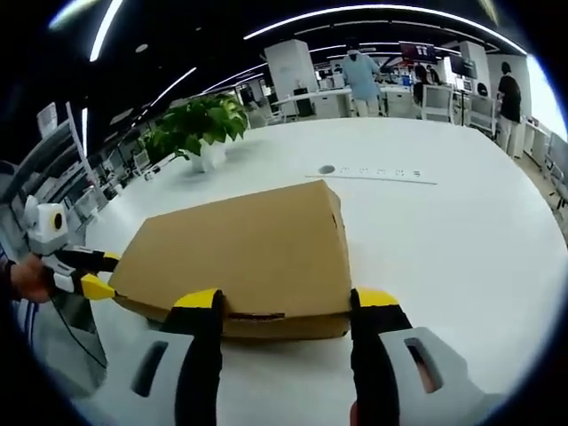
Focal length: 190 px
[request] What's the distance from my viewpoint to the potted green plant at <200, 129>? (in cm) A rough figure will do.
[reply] 52 cm.
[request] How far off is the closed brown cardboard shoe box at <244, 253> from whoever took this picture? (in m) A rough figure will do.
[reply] 0.14 m.
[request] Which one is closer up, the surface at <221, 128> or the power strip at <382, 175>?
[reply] The power strip at <382, 175>.
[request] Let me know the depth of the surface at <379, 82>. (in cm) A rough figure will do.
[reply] 187 cm.
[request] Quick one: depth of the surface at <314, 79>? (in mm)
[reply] 4311 mm.
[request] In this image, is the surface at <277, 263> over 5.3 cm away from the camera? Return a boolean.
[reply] True
